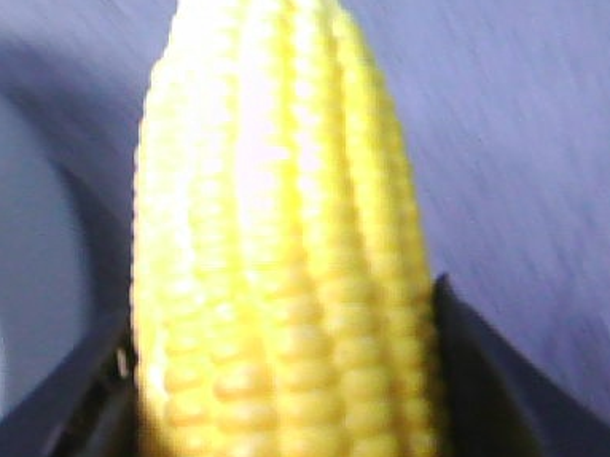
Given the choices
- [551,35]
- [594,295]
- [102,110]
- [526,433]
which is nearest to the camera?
[526,433]

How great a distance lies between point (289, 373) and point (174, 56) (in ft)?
0.159

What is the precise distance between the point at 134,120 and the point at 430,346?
0.810ft

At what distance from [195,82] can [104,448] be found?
0.046 metres

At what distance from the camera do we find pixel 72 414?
79 millimetres

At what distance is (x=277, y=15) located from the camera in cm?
10.2

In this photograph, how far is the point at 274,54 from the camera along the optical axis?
0.099m

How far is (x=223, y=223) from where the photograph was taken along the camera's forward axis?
0.089 metres

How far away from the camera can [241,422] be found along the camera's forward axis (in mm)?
81

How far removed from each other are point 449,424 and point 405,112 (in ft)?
0.748

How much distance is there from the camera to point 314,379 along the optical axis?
0.083 metres

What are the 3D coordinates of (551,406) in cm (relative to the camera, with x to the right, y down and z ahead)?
(2.5, 1.8, 8.3)

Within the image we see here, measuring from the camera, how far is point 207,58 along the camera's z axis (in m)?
0.101

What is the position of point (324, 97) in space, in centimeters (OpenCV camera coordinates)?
(0.2, -1.6, 9.7)

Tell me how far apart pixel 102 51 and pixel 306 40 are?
0.260 m

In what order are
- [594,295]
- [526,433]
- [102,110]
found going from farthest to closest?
1. [102,110]
2. [594,295]
3. [526,433]

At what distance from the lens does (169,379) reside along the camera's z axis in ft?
0.285

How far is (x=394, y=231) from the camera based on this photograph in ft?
0.316

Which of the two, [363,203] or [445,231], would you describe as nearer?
[363,203]

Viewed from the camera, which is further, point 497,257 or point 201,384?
point 497,257

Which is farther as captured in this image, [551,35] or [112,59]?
[112,59]

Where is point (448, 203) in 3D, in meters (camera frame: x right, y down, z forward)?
(0.051, -0.009, 0.284)

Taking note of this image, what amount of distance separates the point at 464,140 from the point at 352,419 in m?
0.224
